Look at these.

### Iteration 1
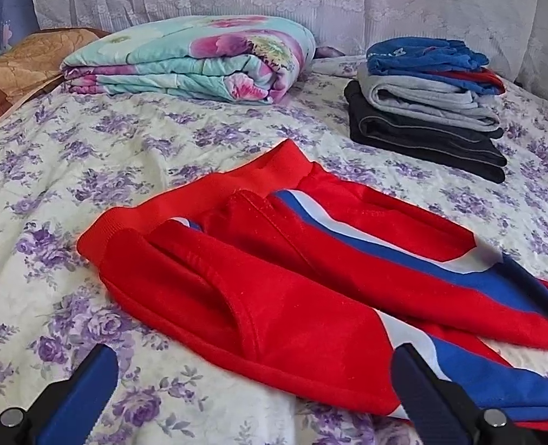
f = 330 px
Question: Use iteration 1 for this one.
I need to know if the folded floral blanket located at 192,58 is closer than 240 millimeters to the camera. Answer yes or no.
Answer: No.


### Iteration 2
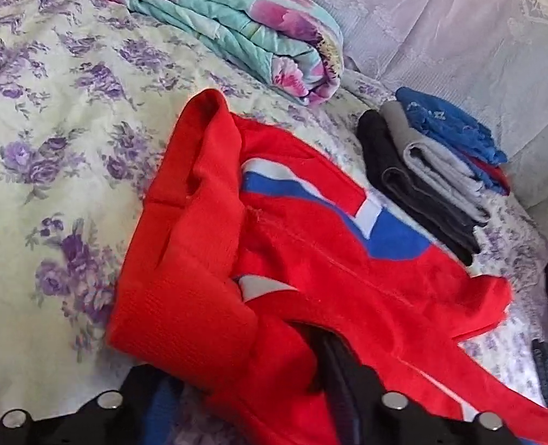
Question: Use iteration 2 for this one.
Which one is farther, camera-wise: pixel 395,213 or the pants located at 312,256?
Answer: pixel 395,213


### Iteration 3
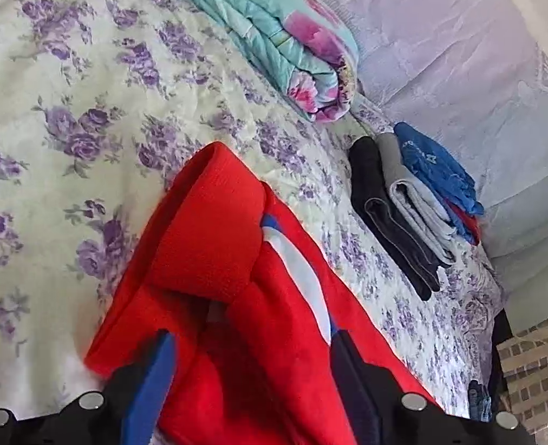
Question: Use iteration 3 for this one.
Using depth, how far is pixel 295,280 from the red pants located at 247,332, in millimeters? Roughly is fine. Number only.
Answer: 32

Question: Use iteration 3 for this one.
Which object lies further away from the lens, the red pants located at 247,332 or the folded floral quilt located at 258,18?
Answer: folded floral quilt


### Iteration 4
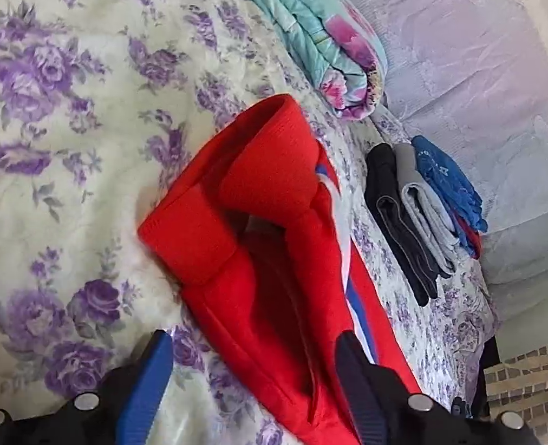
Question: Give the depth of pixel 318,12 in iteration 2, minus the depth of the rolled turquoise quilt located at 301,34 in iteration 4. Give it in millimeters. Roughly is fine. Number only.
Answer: 133

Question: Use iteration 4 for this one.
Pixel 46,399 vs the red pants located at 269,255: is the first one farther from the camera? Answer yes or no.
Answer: No.

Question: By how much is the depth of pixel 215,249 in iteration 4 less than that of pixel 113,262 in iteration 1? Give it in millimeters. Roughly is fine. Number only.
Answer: 34

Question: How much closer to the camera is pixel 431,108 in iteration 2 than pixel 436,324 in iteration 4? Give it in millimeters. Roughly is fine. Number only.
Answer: 277

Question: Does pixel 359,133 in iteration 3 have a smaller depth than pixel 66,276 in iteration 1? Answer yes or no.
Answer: No.

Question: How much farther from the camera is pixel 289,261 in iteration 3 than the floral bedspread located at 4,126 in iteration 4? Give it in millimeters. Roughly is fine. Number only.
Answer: 64

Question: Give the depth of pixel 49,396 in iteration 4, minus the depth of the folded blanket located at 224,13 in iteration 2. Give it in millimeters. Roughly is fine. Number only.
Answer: -324

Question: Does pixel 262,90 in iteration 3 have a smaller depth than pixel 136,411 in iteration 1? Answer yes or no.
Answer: No.

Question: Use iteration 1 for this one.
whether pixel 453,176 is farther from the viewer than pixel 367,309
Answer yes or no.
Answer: Yes.

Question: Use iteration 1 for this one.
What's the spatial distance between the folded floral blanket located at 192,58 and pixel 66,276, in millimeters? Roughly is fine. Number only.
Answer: 441

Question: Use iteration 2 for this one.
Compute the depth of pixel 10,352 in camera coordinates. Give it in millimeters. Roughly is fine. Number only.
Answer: 80

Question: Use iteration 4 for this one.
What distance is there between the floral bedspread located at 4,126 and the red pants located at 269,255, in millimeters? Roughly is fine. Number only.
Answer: 124

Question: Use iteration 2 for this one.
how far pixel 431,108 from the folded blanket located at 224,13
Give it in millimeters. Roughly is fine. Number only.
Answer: 364

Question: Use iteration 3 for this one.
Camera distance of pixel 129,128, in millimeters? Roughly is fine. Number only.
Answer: 181

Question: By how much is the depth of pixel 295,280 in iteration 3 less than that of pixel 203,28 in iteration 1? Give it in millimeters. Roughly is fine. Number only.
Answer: 434

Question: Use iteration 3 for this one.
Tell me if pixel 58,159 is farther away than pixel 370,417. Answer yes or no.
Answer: Yes.

